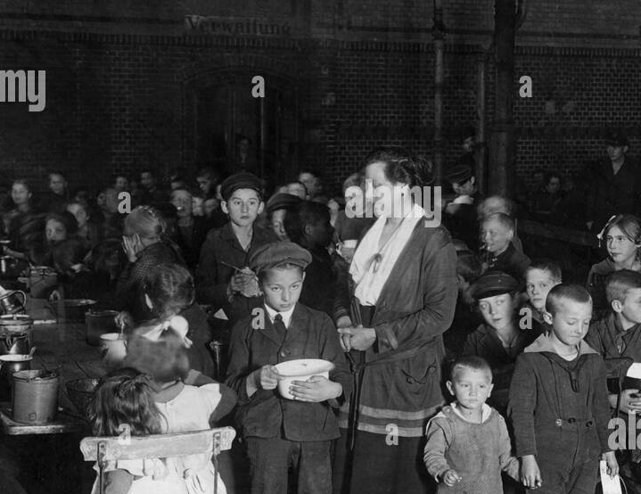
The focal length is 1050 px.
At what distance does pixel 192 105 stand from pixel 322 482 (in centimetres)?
1068

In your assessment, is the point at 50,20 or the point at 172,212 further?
the point at 50,20

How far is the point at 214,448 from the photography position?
3.58 m

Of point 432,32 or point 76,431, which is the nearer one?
point 76,431

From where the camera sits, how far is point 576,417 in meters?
4.17

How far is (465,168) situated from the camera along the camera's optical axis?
7.89 metres

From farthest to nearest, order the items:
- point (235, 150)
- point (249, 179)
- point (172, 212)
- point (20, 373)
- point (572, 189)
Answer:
point (235, 150), point (572, 189), point (172, 212), point (249, 179), point (20, 373)

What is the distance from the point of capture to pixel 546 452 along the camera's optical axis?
4.16 m

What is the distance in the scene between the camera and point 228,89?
14.4 metres

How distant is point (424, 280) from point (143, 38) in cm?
1027

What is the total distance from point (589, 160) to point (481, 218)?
10590 millimetres

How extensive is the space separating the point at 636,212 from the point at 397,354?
6928mm

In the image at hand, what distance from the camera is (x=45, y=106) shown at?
13798mm

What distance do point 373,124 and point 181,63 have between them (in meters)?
2.79

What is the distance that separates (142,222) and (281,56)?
9.58 metres

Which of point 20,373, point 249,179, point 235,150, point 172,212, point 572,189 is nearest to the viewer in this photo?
point 20,373

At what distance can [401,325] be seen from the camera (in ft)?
14.2

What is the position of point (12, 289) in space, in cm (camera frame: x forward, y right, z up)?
(661, -190, -26)

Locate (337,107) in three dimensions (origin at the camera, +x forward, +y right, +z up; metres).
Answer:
(14.71, 0.24, 1.96)

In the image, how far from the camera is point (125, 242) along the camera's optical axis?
5172mm

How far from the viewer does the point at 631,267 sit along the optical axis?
16.8 ft

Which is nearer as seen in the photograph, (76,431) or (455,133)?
(76,431)

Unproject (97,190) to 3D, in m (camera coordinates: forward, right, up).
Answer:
(13.86, -2.89, 0.74)
